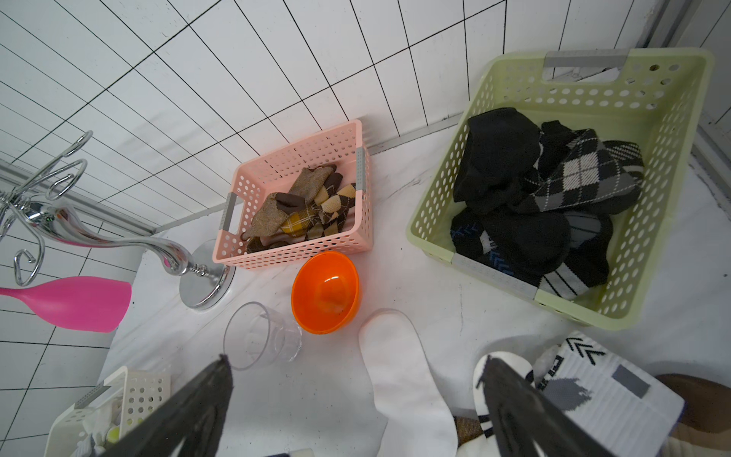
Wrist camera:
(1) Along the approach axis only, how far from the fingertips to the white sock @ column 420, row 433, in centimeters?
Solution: 10.6
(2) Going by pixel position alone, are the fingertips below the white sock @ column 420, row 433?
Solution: no
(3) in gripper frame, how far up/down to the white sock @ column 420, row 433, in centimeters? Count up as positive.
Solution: -24.7
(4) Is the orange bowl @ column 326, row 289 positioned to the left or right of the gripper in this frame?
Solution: left
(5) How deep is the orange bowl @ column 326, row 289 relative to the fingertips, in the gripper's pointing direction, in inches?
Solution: 10.2
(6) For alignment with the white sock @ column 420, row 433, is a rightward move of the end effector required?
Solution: yes
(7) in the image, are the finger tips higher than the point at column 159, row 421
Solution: yes
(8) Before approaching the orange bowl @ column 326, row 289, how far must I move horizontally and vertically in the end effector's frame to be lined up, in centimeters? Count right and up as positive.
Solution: (-4.9, -17.4)
